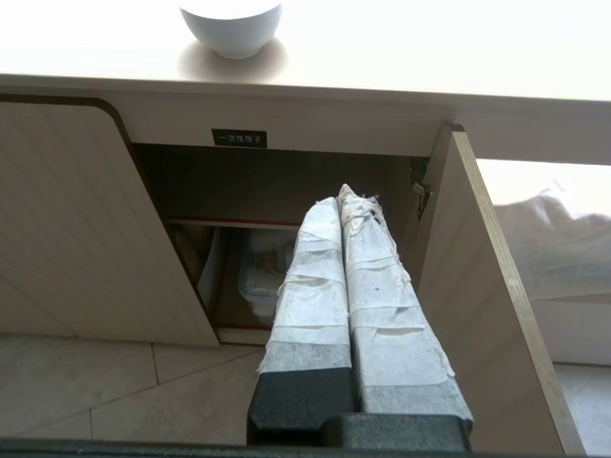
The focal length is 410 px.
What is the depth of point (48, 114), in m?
0.465
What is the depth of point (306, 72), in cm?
43.4
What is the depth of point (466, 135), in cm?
43.0
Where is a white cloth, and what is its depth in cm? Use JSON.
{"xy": [606, 224], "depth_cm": 70.3}
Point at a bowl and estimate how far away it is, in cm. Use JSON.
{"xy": [232, 26], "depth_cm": 39.3}
